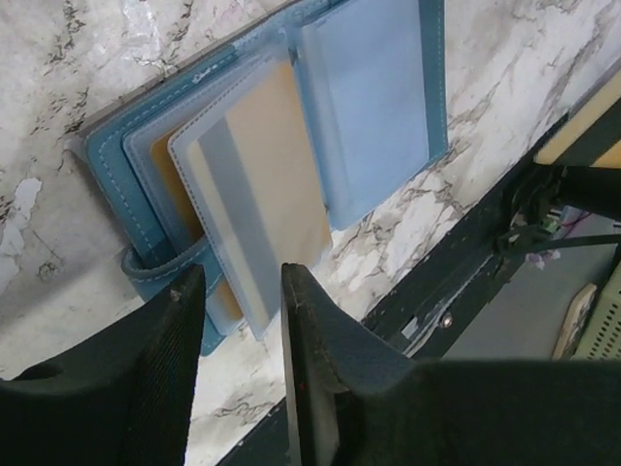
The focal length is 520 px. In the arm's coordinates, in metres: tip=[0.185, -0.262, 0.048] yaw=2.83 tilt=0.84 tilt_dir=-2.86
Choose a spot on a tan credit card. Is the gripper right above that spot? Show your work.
Tan credit card: pixel (279, 152)
Spot straight below the gripper: (205, 251)
Error right in the picture ~ 0.036 m
Error up in the picture ~ 0.023 m
Picture right, in the arm's axes = (cos(yaw), sin(yaw)) = (cos(2.83), sin(2.83)) = (-0.952, 0.307)
Picture up, in the arm's axes = (-sin(yaw), cos(yaw)) = (-0.307, -0.952)
Move = error right * picture right + error up * picture up = 0.036 * (-0.952, 0.307) + 0.023 * (-0.307, -0.952) = (-0.041, -0.011) m
New position = tip + move = (0.185, -0.262) + (-0.041, -0.011) = (0.144, -0.273) m
Distance to move = sqrt((-0.041)**2 + (-0.011)**2) = 0.042 m
Lined up (within 0.02 m)? 0.042 >= 0.02, so no
